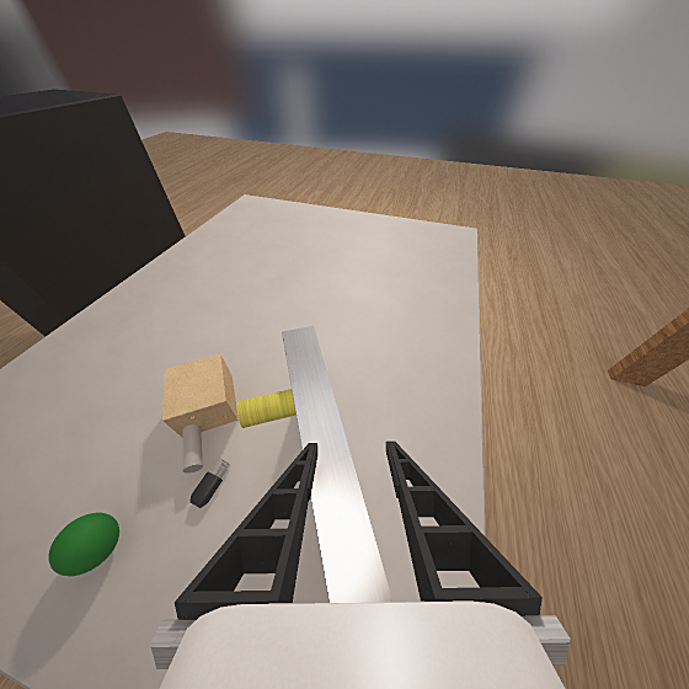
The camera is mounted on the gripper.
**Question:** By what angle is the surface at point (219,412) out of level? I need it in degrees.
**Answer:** 90°

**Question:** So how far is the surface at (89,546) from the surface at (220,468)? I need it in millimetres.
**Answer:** 103 mm

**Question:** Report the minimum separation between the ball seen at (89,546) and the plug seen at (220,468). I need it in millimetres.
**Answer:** 55 mm

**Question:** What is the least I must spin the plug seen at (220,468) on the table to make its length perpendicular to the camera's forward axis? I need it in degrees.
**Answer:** 67°

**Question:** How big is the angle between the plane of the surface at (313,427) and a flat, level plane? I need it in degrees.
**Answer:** 0°

